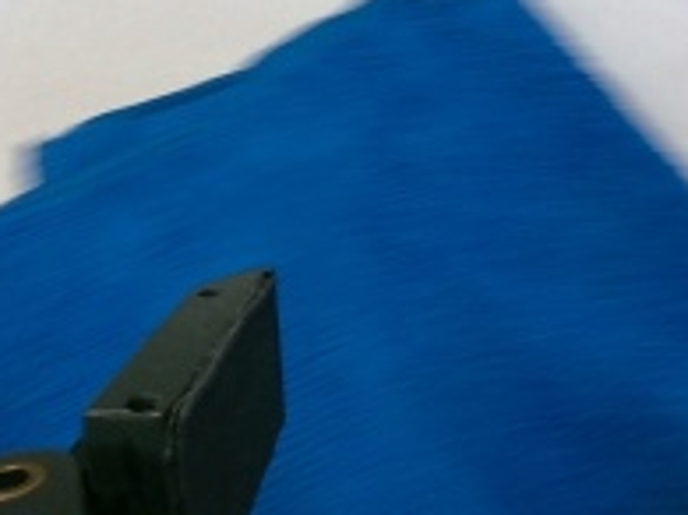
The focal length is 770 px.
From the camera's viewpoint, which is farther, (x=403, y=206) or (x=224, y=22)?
(x=224, y=22)

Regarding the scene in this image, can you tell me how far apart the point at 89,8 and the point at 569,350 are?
0.658ft

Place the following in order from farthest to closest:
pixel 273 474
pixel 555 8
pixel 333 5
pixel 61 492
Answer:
pixel 333 5, pixel 555 8, pixel 273 474, pixel 61 492

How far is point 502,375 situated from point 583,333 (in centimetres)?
1.9

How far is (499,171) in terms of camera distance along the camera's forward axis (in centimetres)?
18.1

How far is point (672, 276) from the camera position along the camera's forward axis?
6.15 inches

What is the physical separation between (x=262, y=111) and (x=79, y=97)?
67 mm

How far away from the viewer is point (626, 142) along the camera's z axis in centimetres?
17.9

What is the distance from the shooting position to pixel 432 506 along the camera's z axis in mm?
143

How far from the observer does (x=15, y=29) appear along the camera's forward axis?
0.891ft

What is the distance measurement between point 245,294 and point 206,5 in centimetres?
18.3

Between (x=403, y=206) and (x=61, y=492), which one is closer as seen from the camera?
(x=61, y=492)

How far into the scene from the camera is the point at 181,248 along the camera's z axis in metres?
0.193

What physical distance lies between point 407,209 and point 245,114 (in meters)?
0.056

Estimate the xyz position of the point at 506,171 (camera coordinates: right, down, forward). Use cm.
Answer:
(3.9, -2.1, 18.1)

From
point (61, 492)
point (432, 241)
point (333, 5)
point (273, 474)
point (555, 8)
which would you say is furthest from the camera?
point (333, 5)

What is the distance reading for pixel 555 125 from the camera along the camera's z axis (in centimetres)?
18.6

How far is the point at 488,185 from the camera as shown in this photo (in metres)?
0.180

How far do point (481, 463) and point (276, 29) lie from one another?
150 mm

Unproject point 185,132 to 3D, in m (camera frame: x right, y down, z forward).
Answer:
(-0.041, -0.033, 0.211)

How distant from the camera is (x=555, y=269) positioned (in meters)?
0.164

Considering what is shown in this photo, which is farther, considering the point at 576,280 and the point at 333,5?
the point at 333,5

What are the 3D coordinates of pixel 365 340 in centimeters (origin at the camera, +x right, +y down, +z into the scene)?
(0.5, 1.8, 16.6)
